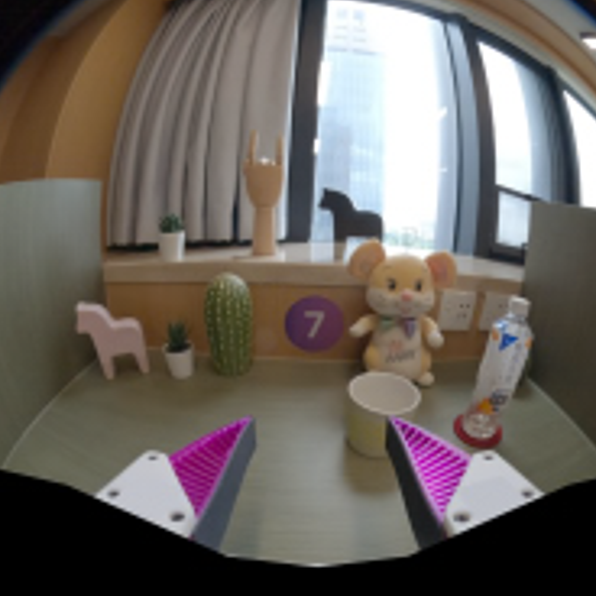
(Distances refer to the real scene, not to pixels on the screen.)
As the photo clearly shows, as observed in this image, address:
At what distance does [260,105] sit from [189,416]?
0.858 meters

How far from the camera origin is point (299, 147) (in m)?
0.912

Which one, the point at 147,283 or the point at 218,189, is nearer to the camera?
the point at 147,283

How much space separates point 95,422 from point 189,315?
0.304 m

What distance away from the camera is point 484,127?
2.767 ft

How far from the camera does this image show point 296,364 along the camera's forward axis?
0.567 m

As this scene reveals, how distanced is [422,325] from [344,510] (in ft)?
1.141

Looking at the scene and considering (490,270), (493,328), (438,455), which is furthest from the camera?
(490,270)

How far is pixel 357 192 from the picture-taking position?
1082 millimetres

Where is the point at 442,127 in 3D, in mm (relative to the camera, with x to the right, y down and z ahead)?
(634, -787, 989)

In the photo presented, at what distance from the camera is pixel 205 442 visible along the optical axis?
11.5 centimetres

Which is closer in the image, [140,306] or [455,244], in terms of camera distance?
[140,306]

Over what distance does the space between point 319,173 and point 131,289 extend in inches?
32.40

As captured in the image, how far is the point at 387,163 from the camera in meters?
1.045

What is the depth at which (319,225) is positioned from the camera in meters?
1.055

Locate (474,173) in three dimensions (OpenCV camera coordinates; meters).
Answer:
(0.730, -0.540, 0.938)

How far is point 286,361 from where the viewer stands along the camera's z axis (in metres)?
0.581

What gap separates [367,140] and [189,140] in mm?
702

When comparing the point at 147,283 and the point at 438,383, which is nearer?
the point at 438,383

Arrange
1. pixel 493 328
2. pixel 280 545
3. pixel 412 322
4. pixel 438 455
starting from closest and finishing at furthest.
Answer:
pixel 438 455, pixel 280 545, pixel 493 328, pixel 412 322

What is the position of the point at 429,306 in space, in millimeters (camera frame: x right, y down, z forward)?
(221, 12, 444)

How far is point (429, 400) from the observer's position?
0.439 meters

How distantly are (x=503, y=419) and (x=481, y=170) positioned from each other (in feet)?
3.307
